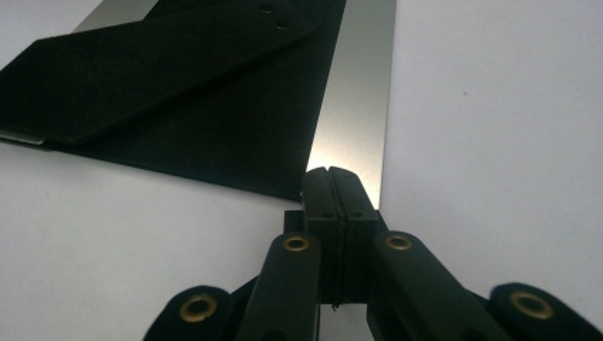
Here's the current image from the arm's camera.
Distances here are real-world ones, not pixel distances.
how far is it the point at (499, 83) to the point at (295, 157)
About 12.3 cm, straight-line.

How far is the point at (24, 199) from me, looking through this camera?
Maybe 11.0 cm.

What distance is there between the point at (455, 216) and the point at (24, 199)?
approx 15.8 cm

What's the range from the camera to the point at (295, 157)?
The point at (295, 157) sits about 10.5 cm away.

